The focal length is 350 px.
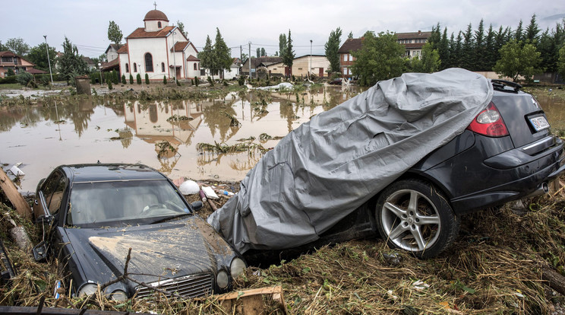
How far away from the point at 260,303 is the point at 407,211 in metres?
1.77

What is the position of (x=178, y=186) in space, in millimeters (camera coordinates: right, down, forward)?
(-2280, 622, 7570)

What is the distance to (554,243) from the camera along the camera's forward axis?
3410mm

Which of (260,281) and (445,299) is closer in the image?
(445,299)

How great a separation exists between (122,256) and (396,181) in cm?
289

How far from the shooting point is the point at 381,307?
8.67 feet

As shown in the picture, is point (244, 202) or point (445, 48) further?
point (445, 48)

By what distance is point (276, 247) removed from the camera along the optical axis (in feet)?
13.6

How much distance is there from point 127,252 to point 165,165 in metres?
6.88

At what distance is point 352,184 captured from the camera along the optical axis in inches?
143

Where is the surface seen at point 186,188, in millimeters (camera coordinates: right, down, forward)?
(-1954, 626, 7055)

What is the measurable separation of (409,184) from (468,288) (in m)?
1.02

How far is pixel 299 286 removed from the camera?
3.05 meters

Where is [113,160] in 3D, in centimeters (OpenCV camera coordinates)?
(-525, 8, 1078)

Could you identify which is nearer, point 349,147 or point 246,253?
point 349,147

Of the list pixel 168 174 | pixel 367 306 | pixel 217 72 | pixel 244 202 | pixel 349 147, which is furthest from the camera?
pixel 217 72

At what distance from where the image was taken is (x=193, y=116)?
70.8 feet

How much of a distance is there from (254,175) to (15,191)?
3801 millimetres

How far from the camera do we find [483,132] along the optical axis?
3.11m

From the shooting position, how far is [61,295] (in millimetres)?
2422

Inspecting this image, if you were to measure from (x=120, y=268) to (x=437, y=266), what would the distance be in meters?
3.03

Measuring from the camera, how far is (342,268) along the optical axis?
3.35 m

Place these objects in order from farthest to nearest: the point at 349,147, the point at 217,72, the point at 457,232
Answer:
1. the point at 217,72
2. the point at 349,147
3. the point at 457,232
